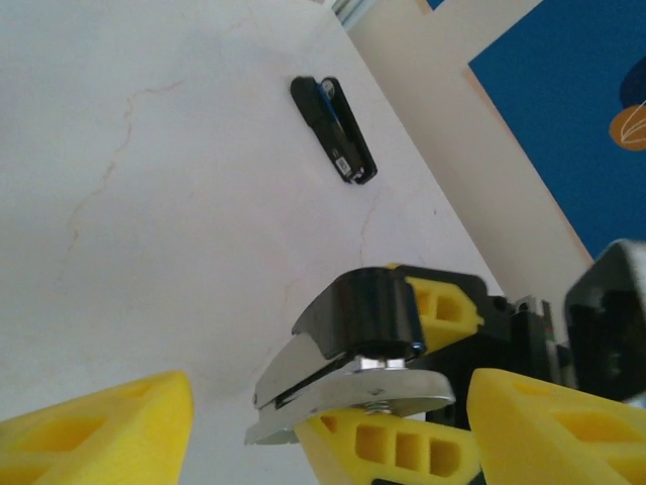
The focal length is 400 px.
Q1. Guess how far point (37, 111) is from the lens.
A1. The camera sees point (37, 111) at a depth of 10.7 in.

Q2. If I'm looking through this camera, how far away is point (90, 300)?
A2. From the lens, point (90, 300) is about 9.4 in away.

Q3. Can you tell me whether point (274, 448) or point (408, 170) is closer to the camera?
A3. Between point (274, 448) and point (408, 170), the one that comes first in depth is point (274, 448).

Q4. Which is farther from the spot the photo was taken from, point (396, 119) or point (28, 123)?
A4. Looking at point (396, 119) and point (28, 123), the one further back is point (396, 119).

